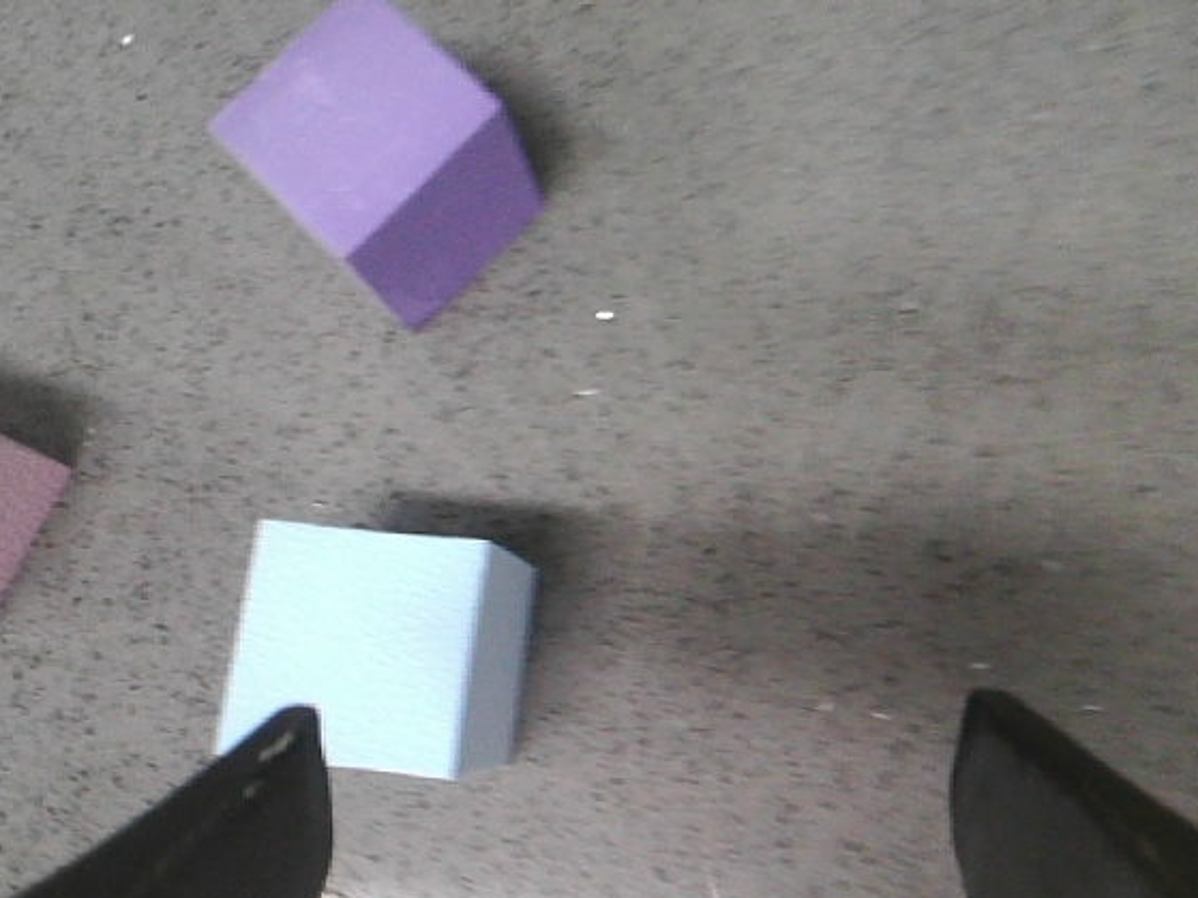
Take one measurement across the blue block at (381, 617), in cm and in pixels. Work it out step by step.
Actual span: about 5.3 cm
Opposite edges: (362, 767), (393, 534)
Span in pixels = sqrt((393 - 362)^2 + (767 - 534)^2) = 235 px
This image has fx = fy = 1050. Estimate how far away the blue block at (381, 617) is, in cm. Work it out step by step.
Distance from the camera = focal length * actual span / span in pixels = 1050 * 5.3 / 235 = 23.7 cm
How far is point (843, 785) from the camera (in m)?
0.30
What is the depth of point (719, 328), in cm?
33.3
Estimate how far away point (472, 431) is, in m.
0.33
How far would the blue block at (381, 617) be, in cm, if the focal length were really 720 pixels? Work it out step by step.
Distance from the camera = focal length * actual span / span in pixels = 720 * 5.3 / 235 = 16.2 cm
